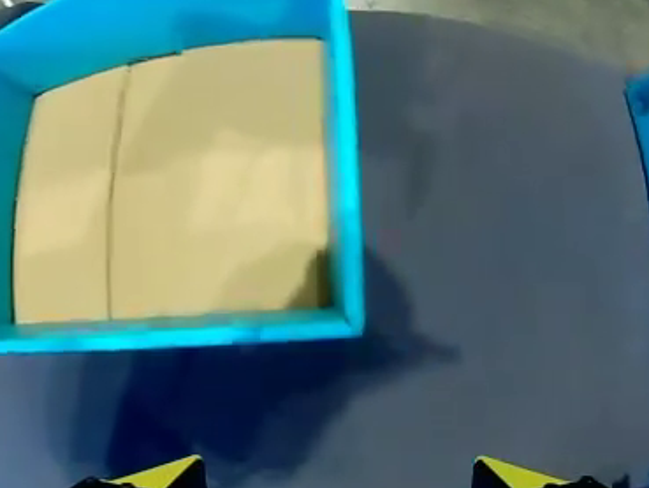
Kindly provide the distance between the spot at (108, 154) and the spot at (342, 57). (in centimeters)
26 cm

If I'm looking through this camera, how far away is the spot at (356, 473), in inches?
12 in

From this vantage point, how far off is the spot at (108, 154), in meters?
0.33 m

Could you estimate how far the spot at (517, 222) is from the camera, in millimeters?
332 mm

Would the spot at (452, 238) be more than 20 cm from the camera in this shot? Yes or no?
yes

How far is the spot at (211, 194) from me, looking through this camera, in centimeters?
32 cm

